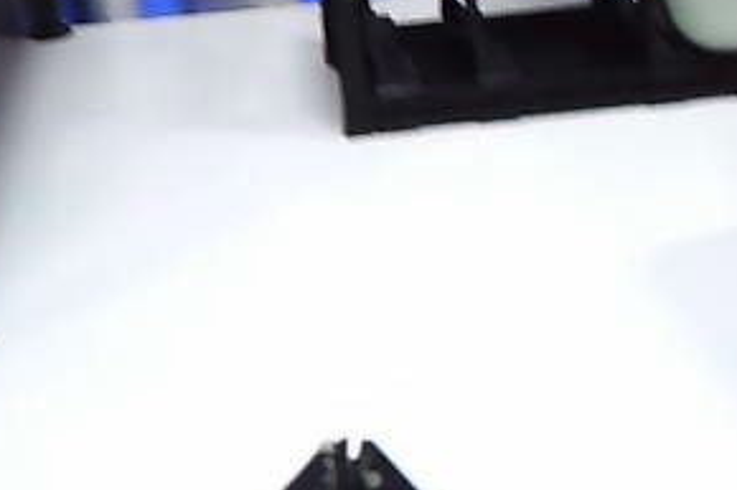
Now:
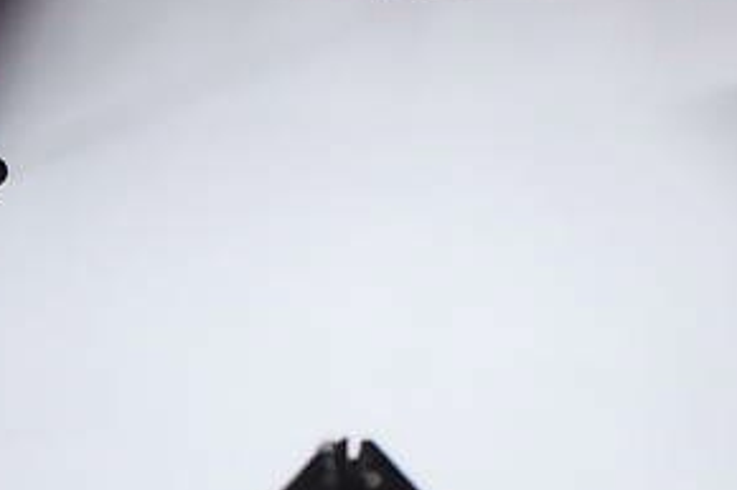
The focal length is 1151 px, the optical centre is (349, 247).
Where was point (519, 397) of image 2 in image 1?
out of view
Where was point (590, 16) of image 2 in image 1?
[529, 168]
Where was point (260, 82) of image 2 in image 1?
[223, 242]
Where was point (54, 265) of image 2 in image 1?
[33, 445]
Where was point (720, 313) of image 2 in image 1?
out of view
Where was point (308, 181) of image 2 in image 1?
[268, 351]
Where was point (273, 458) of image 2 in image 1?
out of view
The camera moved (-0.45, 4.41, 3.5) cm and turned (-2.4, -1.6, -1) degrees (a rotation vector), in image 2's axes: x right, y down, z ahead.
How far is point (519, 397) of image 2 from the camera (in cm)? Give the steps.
Match in image 1: out of view, so can't triangulate
Depth by eye ≈ 30.5 cm
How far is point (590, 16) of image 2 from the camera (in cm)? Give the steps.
Match in image 1: (529, 168)
Lens distortion: small
Without the rotation = (529, 168) rotated by (2.4, 1.6, 1) degrees = (565, 122)
Shift in y = 122 - 16 = 106 px
Pixels from centre = 122 - 247 = -125 px
Depth = (focal length · move down - pixels from centre · move ahead) / shift = (1151 · 4.41 - (-125) · 3.5) / 106 = (5075.91 - (-437.5)) / 106 = 5513.41 / 106 = 52.0 cm
